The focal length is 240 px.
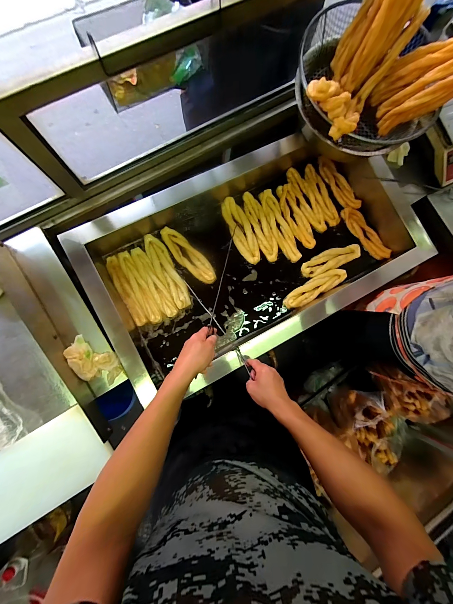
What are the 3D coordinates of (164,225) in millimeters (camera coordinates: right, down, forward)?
(-213, -261, 811)

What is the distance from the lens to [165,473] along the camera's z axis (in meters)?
0.562

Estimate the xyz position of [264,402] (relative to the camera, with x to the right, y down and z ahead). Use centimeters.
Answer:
(8.2, 21.7, 51.2)

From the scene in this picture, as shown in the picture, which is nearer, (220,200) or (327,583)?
(327,583)

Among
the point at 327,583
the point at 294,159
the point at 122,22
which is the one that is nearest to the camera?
the point at 327,583

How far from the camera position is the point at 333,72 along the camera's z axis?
673 millimetres

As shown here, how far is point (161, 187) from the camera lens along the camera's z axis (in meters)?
0.890

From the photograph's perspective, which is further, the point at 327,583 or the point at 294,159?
the point at 294,159

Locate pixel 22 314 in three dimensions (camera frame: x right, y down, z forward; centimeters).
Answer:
(-49.3, 2.9, 57.5)

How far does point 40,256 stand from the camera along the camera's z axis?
750mm

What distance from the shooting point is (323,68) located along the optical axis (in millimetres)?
686

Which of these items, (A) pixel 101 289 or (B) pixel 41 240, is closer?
(A) pixel 101 289

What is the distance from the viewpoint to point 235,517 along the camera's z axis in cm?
30.4

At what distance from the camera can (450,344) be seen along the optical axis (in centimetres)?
50.2

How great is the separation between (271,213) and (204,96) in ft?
1.792

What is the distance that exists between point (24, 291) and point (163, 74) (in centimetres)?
64.0

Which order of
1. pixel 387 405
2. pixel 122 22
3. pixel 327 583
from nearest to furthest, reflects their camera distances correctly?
pixel 327 583
pixel 122 22
pixel 387 405

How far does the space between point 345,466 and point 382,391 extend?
81.4cm

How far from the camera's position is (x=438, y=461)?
973 millimetres

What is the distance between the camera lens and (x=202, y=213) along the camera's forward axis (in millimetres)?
838

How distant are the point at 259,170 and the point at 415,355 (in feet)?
2.416

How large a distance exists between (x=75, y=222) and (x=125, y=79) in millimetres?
415

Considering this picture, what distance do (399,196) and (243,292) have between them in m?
0.592
